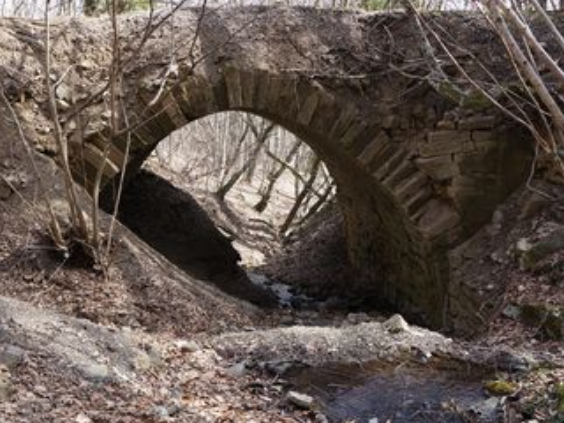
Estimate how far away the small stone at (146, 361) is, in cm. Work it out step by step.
Endpoints: (132, 360), (161, 360)
Actual size ≈ 19.9 cm
Size in pixels = 161 − 132 = 29 px
Focal length ≈ 710 px
Distance from the camera = focal length × actual size ÷ size in pixels = 710 × 19.9 ÷ 29 = 487.2 cm
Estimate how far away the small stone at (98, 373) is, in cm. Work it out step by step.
Endpoints: (81, 370), (111, 374)
Actual size ≈ 18.2 cm
Size in pixels = √((111 − 81)² + (374 − 370)²) = 30 px
Distance from the camera = focal length × actual size ÷ size in pixels = 710 × 18.2 ÷ 30 = 430.7 cm
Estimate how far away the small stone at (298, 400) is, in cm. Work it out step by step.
Endpoints: (285, 394), (314, 405)
Actual size ≈ 19.4 cm
Size in pixels = √((314 − 285)² + (405 − 394)²) = 31 px
Distance from the camera = focal length × actual size ÷ size in pixels = 710 × 19.4 ÷ 31 = 444.3 cm
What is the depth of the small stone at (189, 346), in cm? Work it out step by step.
Endpoints: (176, 347), (198, 347)
Actual size ≈ 16.6 cm
Size in pixels = 198 − 176 = 22 px
Distance from the camera = focal length × actual size ÷ size in pixels = 710 × 16.6 ÷ 22 = 535.7 cm
